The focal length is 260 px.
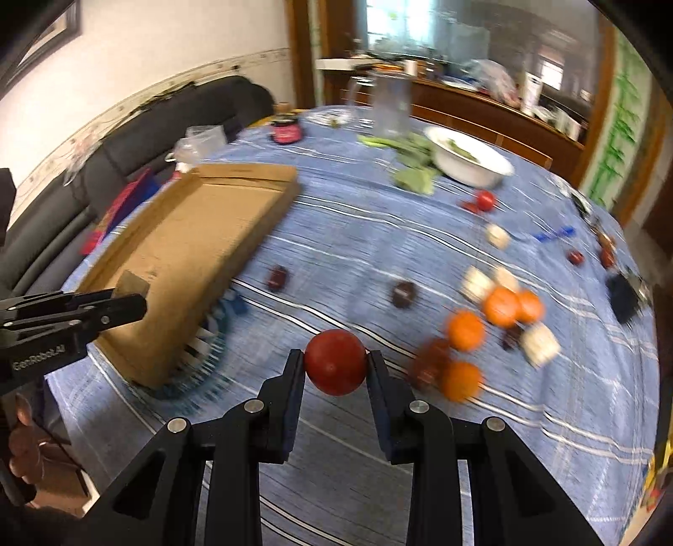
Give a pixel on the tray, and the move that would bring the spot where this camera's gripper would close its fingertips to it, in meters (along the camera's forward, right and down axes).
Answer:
[197, 251], offset (0.146, -0.162, -0.082)

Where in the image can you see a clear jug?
(388, 107)

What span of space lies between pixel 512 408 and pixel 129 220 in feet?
1.866

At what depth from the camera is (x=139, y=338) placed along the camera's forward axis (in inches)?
8.21

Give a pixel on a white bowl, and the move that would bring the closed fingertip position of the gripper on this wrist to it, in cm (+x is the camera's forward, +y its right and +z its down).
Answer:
[470, 161], offset (15.7, 18.9, -21.2)

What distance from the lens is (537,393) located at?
0.531ft

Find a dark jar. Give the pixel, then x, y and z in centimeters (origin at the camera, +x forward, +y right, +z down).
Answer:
(287, 130), at (42.9, -8.8, -31.1)

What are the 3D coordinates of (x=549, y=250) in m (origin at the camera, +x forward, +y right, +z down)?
(0.264, 0.305, -0.055)

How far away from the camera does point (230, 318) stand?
0.222 m

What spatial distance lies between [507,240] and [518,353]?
0.148m

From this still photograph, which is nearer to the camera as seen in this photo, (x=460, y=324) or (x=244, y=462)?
(x=244, y=462)

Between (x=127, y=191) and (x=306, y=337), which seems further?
(x=127, y=191)

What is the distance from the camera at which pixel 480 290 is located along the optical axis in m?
0.208

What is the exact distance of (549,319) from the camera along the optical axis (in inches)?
8.02

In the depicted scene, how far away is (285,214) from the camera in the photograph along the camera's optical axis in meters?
0.310

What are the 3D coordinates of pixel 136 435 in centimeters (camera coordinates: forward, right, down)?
(15.1, -17.4, 13.0)

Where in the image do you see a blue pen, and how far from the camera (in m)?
(548, 237), 0.276 m

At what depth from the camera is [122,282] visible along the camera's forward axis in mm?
142

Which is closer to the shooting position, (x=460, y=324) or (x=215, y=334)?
(x=460, y=324)

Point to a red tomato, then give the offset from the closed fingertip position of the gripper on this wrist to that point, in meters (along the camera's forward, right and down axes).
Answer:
(335,368), offset (-0.022, 0.000, -0.003)

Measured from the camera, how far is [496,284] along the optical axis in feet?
0.689

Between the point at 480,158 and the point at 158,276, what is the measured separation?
51.6cm

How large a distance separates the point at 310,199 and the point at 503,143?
818 mm
